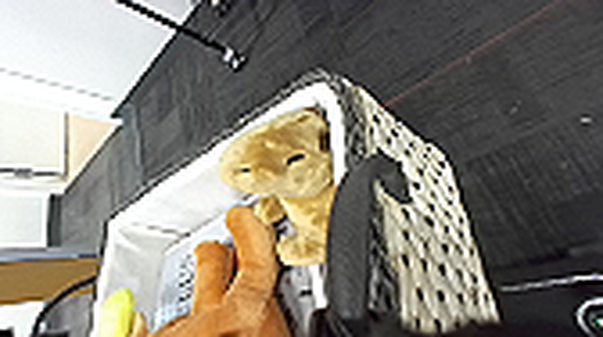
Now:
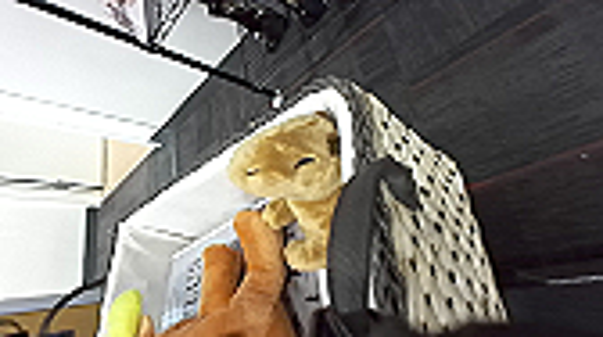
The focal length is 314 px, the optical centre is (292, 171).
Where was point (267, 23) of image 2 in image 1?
out of view
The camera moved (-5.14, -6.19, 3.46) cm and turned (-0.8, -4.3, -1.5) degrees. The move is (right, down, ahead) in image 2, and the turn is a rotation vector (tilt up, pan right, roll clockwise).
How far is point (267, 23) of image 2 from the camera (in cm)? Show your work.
Match in image 1: out of view, so can't triangulate
Depth by eye ≈ 134.3 cm
